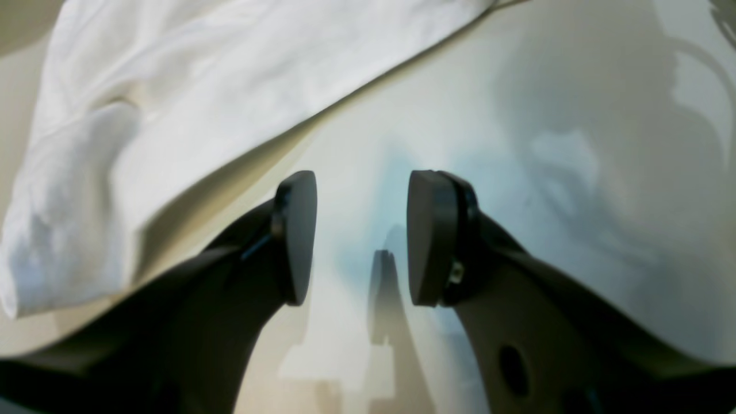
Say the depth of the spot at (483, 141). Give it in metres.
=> about 0.191 metres
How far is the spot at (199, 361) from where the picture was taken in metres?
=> about 0.064 metres
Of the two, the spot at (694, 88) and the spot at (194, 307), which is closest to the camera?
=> the spot at (194, 307)
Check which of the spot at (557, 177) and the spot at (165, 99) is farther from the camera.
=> the spot at (165, 99)
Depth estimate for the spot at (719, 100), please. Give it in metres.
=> about 0.181 metres
